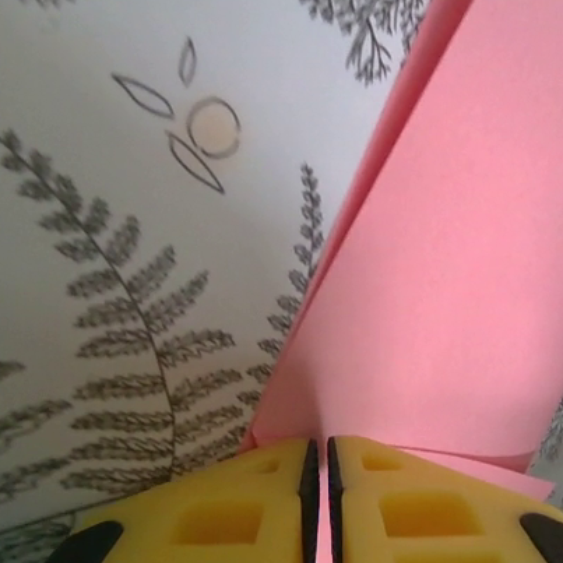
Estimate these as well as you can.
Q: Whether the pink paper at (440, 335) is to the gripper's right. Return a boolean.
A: true
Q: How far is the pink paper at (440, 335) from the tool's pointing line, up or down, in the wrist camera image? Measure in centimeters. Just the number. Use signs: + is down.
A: -1
